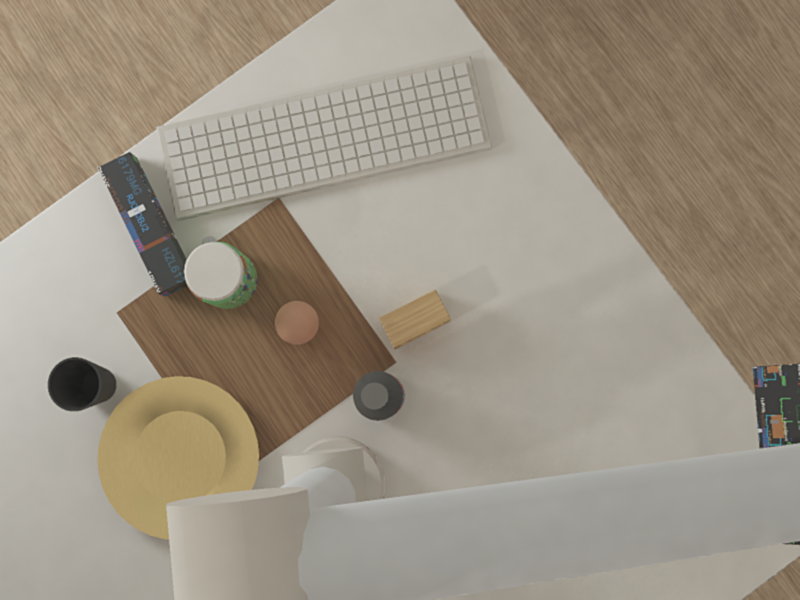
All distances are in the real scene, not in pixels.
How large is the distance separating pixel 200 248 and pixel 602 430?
57.3cm

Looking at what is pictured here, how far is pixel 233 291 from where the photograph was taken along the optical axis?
1424mm

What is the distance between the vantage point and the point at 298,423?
1519mm

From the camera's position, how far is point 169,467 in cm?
151.4

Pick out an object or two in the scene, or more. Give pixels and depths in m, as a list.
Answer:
- bottle (378, 395): 1.289 m
- box (145, 222): 1.504 m

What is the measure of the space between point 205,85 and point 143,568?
1262 mm

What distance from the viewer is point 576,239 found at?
60.29 inches

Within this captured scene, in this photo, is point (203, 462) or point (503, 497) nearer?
point (503, 497)

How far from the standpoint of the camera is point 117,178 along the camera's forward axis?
1.510 meters

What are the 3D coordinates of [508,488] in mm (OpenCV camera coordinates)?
(76, 132, 803)

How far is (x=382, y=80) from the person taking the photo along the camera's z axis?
5.055 feet

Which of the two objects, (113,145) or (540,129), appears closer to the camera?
(540,129)

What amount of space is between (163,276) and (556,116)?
1200 millimetres

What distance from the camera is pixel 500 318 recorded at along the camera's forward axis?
1.525 meters

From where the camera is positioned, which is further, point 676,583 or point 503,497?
point 676,583

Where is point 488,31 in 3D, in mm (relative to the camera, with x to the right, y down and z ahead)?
(190, -577, 2464)

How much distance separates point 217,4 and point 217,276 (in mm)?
1233

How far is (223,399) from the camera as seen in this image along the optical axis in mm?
1510
